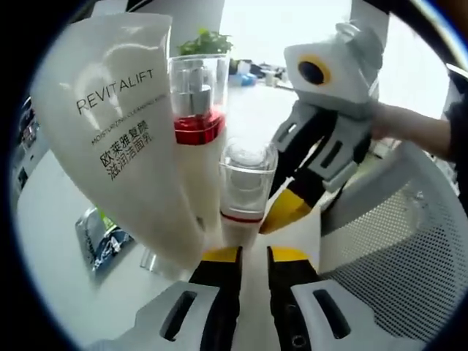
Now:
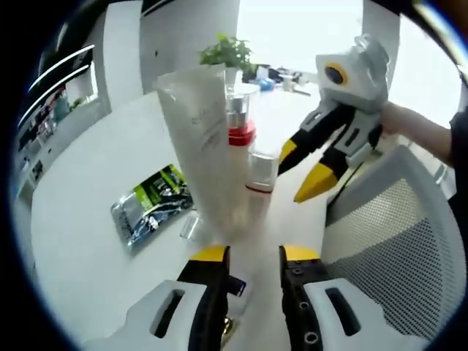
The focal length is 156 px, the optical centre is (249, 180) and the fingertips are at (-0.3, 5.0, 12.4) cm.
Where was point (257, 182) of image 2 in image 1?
[236, 208]
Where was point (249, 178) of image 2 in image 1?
[224, 201]
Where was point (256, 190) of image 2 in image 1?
[236, 219]
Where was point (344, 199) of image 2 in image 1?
[341, 206]
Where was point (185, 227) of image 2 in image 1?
[146, 255]
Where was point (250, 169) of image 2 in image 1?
[223, 187]
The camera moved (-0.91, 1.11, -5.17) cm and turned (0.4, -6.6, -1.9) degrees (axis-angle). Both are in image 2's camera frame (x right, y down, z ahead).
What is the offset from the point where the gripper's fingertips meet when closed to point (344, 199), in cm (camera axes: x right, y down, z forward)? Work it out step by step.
Match in image 1: (341, 206)
Lens distortion: noticeable, but triangulation still works here
With the camera's turn undone = (341, 206) rotated by (-0.4, 6.6, 1.9) degrees = (366, 213)
Disparity in x = 366 - 344 = 22 px
Pixels from centre = 366 - 249 = 117 px
Depth = (focal length * move right - pixels from centre * move ahead) / disparity = (156 * (-0.91) - 117 * (-5.17)) / 22 = (-141.96 - (-604.89)) / 22 = 462.93 / 22 = 21.0 cm
Right of the camera ~ 14.9 cm
Down from the camera ~ 3.1 cm
Offset = (right, down, depth) - fingertips = (14.9, 3.1, 21.0) - (-0.3, 5.0, 12.4) = (15.2, -1.9, 8.6) cm
Between the fingers? no
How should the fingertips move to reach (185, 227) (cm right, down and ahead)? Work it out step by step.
Match in image 1: (146, 255)
Lens distortion: too large to triangulate
Estimated depth ~ 19.6 cm
Right of the camera ~ -8.8 cm
Down from the camera ~ 6.6 cm
Offset = (right, down, depth) - fingertips = (-8.8, 6.6, 19.6) - (-0.3, 5.0, 12.4) = (-8.5, 1.6, 7.2) cm
Between the fingers? no
